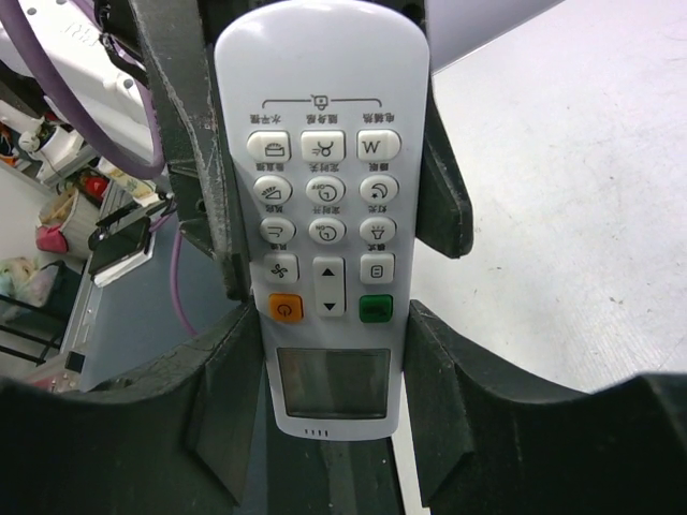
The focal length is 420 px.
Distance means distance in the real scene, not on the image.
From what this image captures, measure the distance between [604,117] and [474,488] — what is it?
1.553 feet

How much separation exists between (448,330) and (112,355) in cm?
68.4

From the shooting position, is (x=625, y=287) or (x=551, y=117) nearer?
(x=625, y=287)

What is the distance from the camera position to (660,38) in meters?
0.44

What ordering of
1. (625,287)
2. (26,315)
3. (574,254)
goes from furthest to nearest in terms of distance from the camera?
(26,315)
(574,254)
(625,287)

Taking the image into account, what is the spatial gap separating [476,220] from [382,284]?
1.169 ft

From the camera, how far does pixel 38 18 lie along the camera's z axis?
30.3 centimetres

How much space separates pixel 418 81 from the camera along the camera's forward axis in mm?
93

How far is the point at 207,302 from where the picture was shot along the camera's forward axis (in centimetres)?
60.1

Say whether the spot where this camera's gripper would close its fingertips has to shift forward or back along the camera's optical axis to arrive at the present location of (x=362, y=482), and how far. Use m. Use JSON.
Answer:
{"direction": "forward", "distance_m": 0.220}

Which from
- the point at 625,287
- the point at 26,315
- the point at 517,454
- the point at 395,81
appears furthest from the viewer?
the point at 26,315

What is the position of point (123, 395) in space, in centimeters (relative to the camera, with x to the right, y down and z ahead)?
(-3.4, 2.2, 6.5)

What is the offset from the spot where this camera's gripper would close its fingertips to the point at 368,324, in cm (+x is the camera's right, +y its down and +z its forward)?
(1.1, 0.2, -2.4)

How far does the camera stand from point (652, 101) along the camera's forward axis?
412mm

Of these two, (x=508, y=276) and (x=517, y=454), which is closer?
(x=517, y=454)

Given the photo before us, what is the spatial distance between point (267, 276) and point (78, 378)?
2.337ft

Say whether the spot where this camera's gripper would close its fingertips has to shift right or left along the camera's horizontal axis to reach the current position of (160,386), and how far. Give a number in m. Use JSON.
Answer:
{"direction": "left", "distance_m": 0.028}

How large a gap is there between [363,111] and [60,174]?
56.06 inches

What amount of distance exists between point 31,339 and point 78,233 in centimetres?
60.0

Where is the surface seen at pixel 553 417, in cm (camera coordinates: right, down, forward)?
(2.3, 1.8, 4.6)

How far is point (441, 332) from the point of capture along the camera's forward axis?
110 millimetres

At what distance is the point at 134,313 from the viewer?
0.68 m

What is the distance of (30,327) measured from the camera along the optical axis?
1934 mm

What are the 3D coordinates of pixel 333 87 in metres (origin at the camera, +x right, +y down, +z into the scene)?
(-0.002, -0.037, 0.092)

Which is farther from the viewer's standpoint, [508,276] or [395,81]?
[508,276]

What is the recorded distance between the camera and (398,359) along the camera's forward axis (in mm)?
133

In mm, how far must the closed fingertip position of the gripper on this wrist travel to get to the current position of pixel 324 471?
303
